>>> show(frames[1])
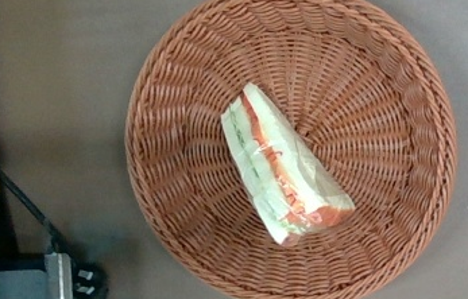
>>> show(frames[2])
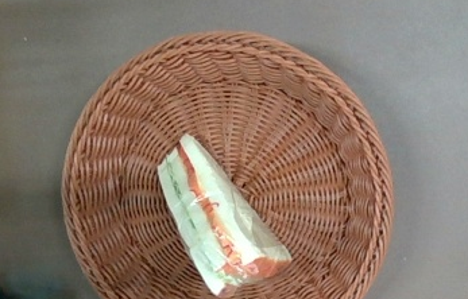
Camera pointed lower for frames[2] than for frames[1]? no
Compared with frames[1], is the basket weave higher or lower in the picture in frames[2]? lower
